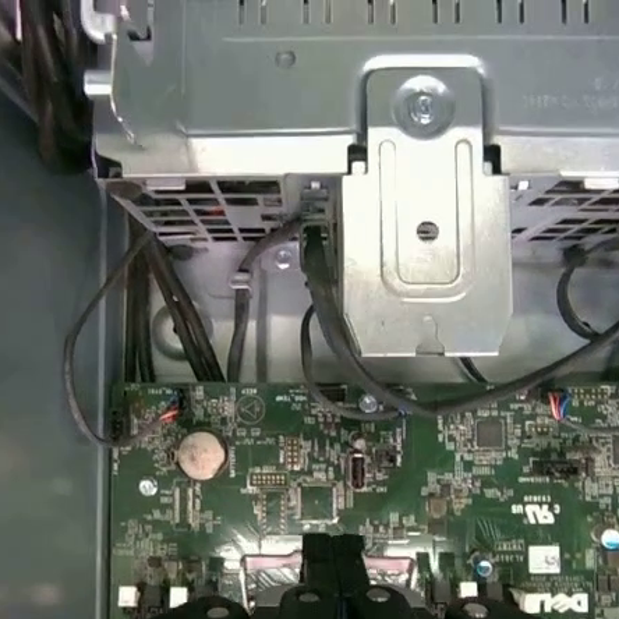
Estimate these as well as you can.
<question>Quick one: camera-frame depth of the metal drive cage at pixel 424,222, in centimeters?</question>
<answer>15.8 cm</answer>
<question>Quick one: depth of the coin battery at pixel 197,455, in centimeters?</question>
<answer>23.1 cm</answer>
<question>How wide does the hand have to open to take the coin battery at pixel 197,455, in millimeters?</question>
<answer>22 mm</answer>
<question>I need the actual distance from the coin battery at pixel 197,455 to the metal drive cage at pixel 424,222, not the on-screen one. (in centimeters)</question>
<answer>13.4 cm</answer>
